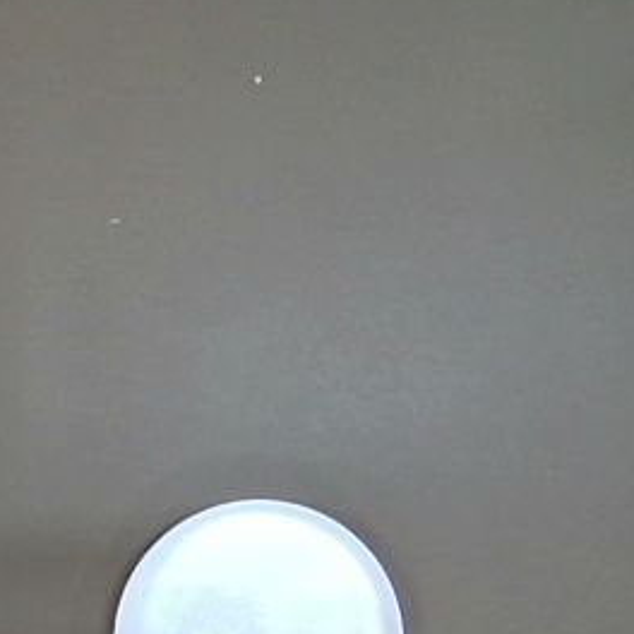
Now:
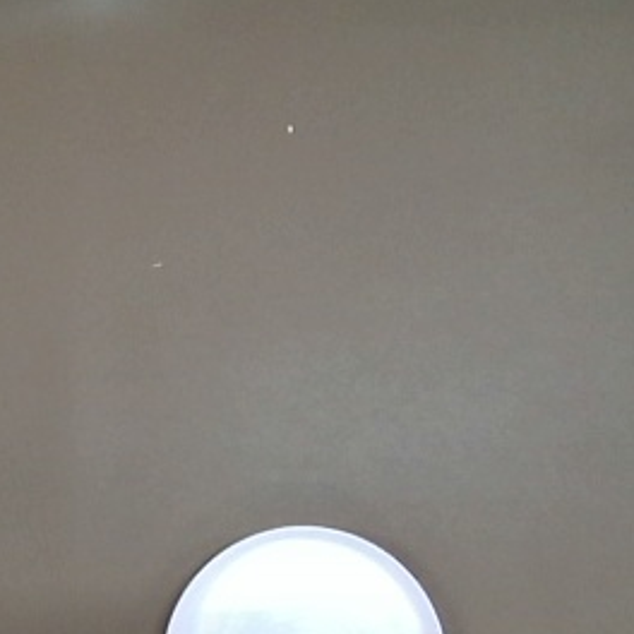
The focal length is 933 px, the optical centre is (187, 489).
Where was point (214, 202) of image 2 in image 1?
[176, 156]
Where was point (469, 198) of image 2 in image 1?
[441, 161]
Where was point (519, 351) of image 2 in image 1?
[487, 323]
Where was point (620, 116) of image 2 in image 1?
[599, 80]
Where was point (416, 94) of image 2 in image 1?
[391, 48]
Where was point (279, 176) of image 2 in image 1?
[245, 130]
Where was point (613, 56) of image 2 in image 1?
[594, 16]
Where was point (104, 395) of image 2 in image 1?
[56, 357]
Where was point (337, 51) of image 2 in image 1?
out of view
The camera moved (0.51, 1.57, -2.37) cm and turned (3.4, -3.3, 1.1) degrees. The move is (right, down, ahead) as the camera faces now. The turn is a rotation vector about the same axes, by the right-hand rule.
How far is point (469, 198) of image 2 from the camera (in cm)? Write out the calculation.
Match in image 1: (441, 161)
Lens distortion: small
Without the rotation = (441, 161) rotated by (-3.4, 3.3, -1.1) degrees = (488, 212)
Disparity in x = 488 - 469 = 19 px
Pixels from centre = 488 - 187 = 301 px
Depth = (focal length * move right - pixels from centre * move ahead) / disparity = (933 * 0.51 - 301 * (-2.37)) / 19 = (475.83 - (-713.37)) / 19 = 1189.2 / 19 = 62.6 cm
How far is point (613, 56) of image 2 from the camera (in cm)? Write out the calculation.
Match in image 1: (594, 16)
Lens distortion: small
Without the rotation = (594, 16) rotated by (-3.4, 3.3, -1.1) degrees = (638, 64)
Disparity in x = 638 - 613 = 25 px
Pixels from centre = 638 - 187 = 451 px
Depth = (focal length * move right - pixels from centre * move ahead) / disparity = (933 * 0.51 - 451 * (-2.37)) / 25 = (475.83 - (-1068.87)) / 25 = 1544.7 / 25 = 61.8 cm
